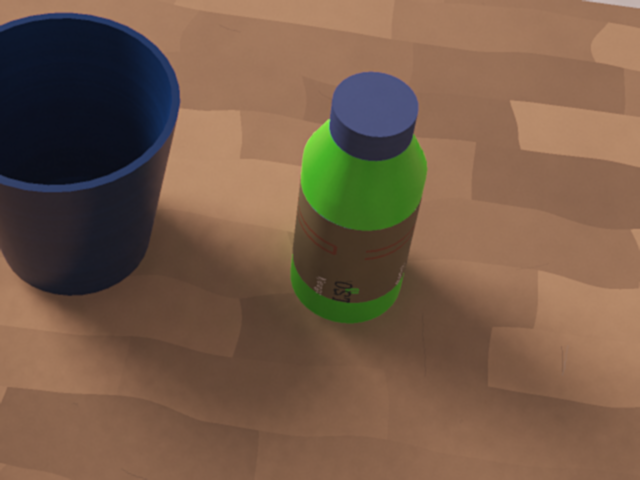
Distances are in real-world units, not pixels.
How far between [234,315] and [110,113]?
95 millimetres

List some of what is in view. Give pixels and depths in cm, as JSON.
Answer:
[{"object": "cup", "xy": [79, 132], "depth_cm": 53.2}]

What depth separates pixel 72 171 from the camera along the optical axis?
21.50 inches

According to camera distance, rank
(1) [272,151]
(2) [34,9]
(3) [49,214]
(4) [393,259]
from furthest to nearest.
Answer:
(2) [34,9] > (1) [272,151] > (4) [393,259] > (3) [49,214]

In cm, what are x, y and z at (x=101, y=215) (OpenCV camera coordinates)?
(-7.8, -0.9, 46.6)

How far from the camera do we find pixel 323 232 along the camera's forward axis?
47.9cm

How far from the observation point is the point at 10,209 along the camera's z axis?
460 mm

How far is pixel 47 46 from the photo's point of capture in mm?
500

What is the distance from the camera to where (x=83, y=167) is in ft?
1.788

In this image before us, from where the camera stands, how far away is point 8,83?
19.75 inches

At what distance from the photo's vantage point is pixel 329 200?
46.4 cm

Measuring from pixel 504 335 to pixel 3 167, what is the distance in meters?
0.211

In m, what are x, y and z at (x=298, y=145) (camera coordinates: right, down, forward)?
(-0.009, -0.042, 0.574)

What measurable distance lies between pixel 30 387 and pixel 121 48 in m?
0.133

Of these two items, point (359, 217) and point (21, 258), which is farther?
point (21, 258)

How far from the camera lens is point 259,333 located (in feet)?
1.690

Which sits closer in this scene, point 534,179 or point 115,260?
point 115,260

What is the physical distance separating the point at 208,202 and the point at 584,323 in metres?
0.164
